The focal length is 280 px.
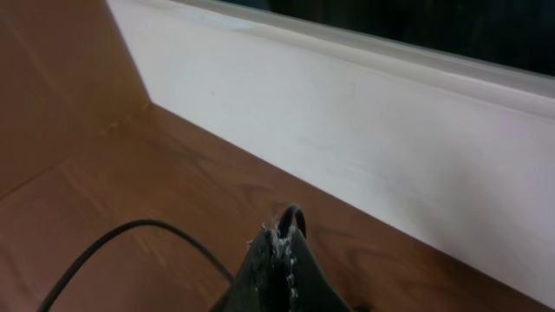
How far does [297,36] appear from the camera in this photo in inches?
18.53

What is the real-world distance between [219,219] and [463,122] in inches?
20.42

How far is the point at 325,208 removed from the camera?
2.192 feet

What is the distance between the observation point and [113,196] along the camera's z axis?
72.9 cm

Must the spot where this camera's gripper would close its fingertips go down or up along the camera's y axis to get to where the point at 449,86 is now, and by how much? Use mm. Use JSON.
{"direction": "up", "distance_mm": 126}

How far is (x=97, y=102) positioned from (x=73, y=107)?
0.066 m

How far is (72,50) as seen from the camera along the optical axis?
28.98 inches

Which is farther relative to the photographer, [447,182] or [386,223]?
[386,223]

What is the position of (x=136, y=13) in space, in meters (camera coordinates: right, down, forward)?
(-0.349, -0.356, 0.704)

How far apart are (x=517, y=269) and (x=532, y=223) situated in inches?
5.01

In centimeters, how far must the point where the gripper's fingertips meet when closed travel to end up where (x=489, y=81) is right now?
38.9

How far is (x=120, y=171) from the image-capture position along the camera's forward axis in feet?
2.582

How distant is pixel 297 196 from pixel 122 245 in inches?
16.40

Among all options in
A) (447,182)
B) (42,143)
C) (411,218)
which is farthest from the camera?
(42,143)

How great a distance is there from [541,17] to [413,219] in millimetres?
385

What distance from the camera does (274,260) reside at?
0.240 ft

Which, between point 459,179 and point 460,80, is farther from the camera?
point 459,179

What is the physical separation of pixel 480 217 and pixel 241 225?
0.465 meters

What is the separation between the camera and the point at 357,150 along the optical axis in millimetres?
544

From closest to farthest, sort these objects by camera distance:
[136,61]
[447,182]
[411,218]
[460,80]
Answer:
1. [460,80]
2. [447,182]
3. [411,218]
4. [136,61]

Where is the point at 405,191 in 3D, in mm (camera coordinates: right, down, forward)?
(251, 72, 538)

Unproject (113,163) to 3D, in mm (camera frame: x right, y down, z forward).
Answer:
(-467, 26, 810)

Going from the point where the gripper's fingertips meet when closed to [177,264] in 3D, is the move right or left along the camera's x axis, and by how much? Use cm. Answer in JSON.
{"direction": "left", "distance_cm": 20.6}

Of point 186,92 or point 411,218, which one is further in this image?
point 186,92

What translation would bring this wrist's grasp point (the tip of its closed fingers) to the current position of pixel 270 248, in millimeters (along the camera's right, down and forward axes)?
(-1, -8, -16)

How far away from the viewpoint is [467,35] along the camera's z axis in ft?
1.215

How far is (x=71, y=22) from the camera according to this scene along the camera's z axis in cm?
70.8
